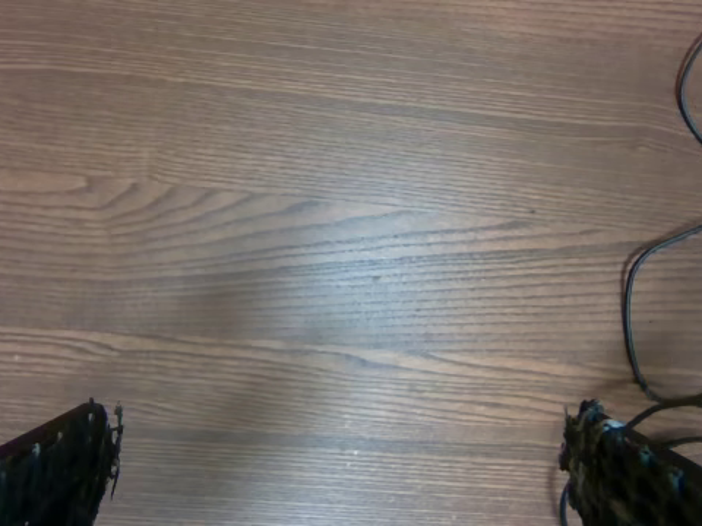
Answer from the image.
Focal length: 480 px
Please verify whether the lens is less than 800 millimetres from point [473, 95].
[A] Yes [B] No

A

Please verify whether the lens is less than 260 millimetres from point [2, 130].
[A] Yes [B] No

B

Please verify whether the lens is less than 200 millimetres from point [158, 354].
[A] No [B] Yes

A

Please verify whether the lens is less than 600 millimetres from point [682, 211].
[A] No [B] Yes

B

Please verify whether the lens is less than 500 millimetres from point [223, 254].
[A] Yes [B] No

A

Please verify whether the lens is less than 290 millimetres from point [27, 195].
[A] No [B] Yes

A

